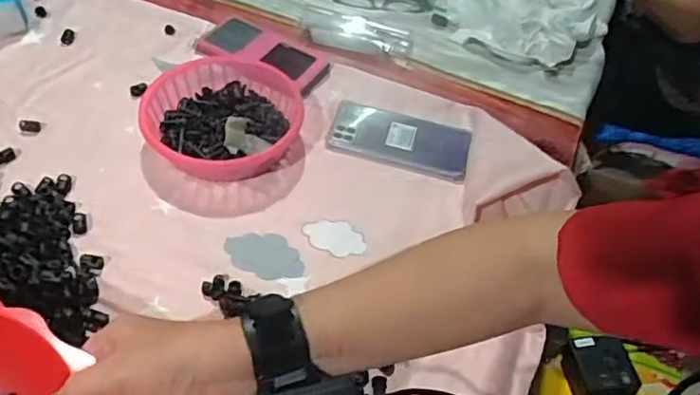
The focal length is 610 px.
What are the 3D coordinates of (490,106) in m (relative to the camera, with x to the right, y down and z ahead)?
(0.184, -0.118, 0.792)

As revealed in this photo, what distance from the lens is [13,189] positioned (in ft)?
1.961

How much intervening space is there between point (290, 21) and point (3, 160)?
40.2cm

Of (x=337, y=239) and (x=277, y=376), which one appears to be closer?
(x=277, y=376)

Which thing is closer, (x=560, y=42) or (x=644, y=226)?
(x=644, y=226)

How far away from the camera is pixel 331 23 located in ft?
2.770

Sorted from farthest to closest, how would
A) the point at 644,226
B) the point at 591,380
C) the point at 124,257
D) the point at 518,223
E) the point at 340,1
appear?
the point at 340,1 > the point at 591,380 > the point at 124,257 > the point at 518,223 > the point at 644,226

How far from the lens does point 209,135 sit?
25.86 inches

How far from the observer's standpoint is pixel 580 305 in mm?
370

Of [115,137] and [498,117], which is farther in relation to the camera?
[498,117]

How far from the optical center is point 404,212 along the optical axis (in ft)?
2.093

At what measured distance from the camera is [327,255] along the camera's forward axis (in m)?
0.594

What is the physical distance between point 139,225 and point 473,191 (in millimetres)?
332

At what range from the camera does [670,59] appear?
1.013 m

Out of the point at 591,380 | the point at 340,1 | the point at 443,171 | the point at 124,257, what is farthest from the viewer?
the point at 340,1

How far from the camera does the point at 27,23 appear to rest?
0.774 meters

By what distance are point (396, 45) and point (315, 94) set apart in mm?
152

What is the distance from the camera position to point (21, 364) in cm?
41.4

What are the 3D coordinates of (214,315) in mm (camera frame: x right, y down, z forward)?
(-121, 106, 543)

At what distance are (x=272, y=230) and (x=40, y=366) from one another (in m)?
0.247

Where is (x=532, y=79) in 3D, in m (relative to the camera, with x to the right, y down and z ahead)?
(0.247, -0.159, 0.818)

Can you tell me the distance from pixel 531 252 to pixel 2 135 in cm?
56.7

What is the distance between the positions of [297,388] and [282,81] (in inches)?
17.00
